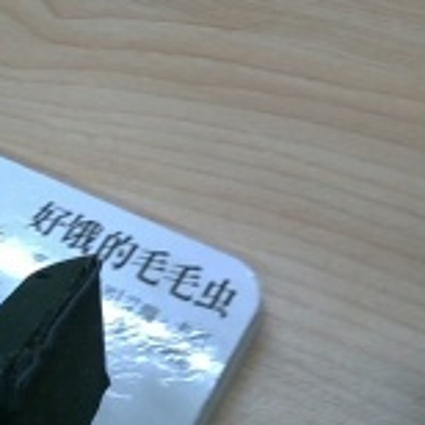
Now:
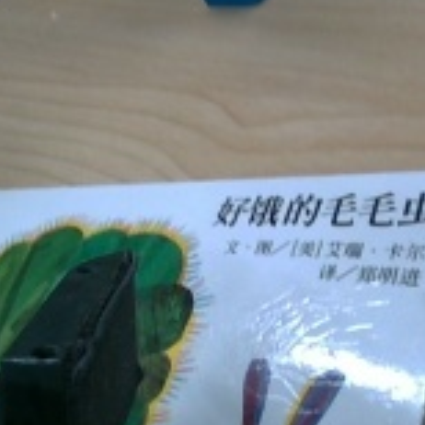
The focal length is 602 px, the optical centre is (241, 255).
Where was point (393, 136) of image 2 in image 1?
[201, 45]
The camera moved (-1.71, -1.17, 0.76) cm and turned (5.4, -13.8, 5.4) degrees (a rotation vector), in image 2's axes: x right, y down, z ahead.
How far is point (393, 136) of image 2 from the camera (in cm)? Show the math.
In image 1: (201, 45)
Lens distortion: small
Without the rotation = (201, 45) rotated by (-5.4, 13.8, -5.4) degrees = (329, 103)
Shift in x = 329 - 393 = -64 px
Pixels from centre = 329 - 241 = 88 px
Depth = (focal length * move right - pixels from centre * move ahead) / shift = (602 * (-1.71) - 88 * 0.76) / (-64) = (-1029.42 - 66.88) / (-64) = -1096.3 / (-64) = 17.1 cm
